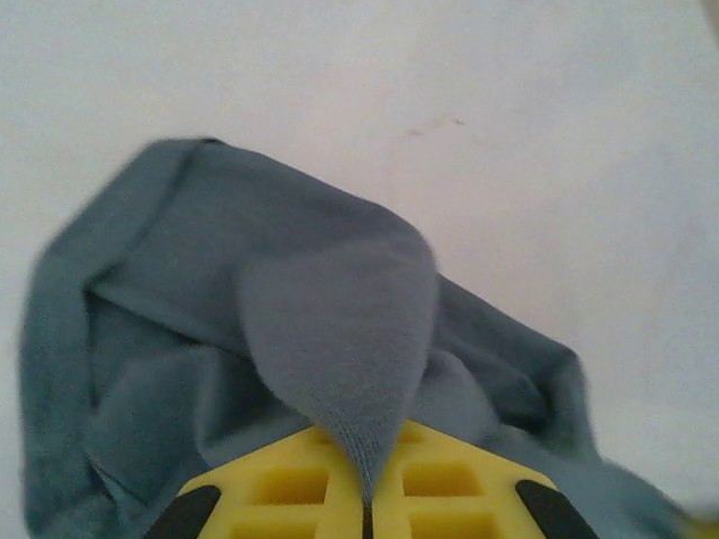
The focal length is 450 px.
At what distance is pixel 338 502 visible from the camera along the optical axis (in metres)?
0.060

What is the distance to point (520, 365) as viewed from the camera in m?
0.293

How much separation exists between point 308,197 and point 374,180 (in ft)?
0.196

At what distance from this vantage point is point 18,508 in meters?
0.200

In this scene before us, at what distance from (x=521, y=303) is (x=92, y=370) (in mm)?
274

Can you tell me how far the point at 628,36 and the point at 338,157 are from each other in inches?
14.33

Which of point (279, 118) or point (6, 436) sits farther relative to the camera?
point (279, 118)

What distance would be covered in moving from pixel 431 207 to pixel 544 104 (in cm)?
16.1

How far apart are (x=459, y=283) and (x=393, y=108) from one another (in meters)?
0.135

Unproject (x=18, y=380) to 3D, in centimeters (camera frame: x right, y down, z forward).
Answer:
(-16.1, 5.2, 20.9)

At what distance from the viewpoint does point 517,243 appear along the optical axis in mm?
339

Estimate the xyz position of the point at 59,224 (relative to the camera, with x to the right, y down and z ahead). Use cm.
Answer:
(-15.5, -2.3, 23.0)

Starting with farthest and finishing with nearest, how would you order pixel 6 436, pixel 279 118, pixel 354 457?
pixel 279 118, pixel 6 436, pixel 354 457

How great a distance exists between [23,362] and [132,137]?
0.130 m

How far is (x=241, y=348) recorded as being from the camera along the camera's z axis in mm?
229

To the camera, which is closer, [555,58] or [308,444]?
[308,444]

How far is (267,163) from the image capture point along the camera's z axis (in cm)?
26.3

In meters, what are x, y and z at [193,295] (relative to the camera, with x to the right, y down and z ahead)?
(-0.087, 0.013, 0.235)

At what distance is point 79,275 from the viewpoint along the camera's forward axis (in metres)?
0.221

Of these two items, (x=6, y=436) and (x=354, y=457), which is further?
(x=6, y=436)

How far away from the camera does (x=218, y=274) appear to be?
241 millimetres

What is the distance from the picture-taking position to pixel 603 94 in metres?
0.416

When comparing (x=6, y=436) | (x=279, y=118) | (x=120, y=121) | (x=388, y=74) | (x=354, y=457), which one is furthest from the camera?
(x=388, y=74)
